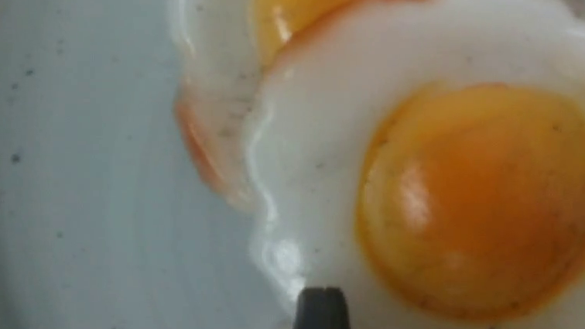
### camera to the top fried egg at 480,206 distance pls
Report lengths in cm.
about 10.2 cm

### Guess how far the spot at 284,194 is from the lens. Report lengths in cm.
about 10.7 cm

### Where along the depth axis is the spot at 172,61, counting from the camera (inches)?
about 5.1 in

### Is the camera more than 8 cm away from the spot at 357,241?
yes

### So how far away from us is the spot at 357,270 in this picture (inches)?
about 4.2 in

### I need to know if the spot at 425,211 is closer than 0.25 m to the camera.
yes

